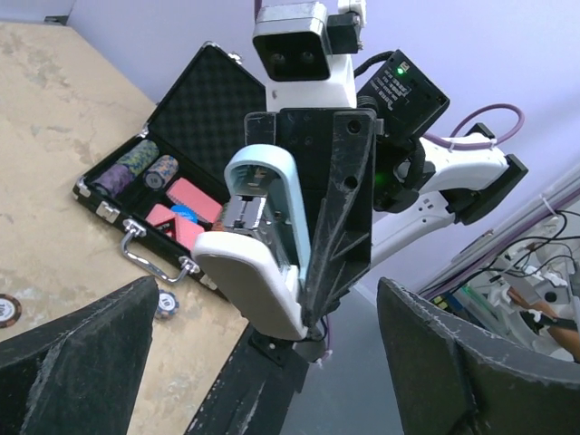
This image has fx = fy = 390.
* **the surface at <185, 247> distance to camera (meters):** 0.584
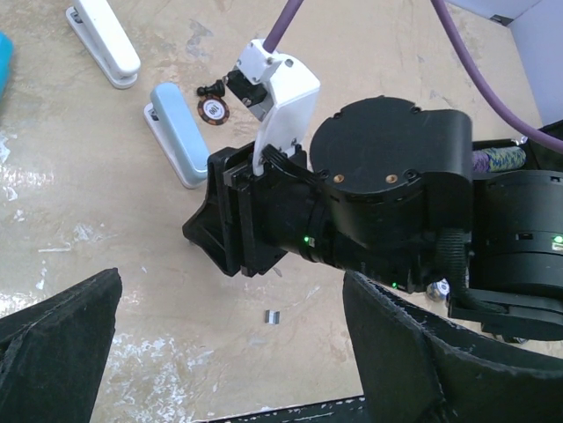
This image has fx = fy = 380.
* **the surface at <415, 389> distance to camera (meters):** 0.087
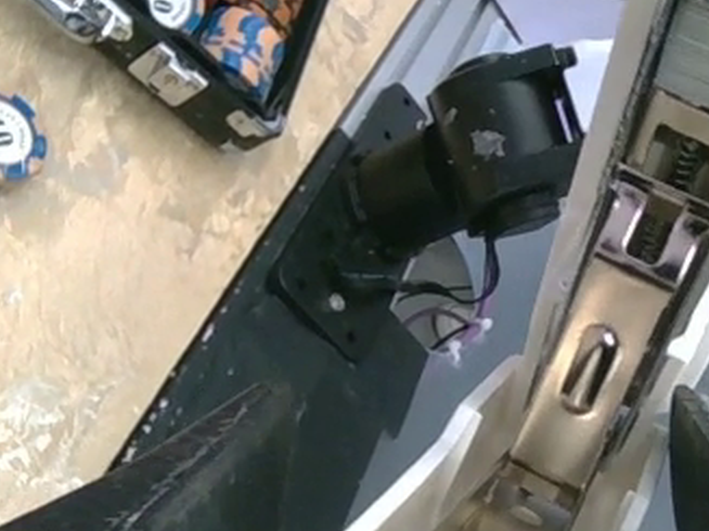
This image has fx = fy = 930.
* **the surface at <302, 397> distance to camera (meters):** 0.472
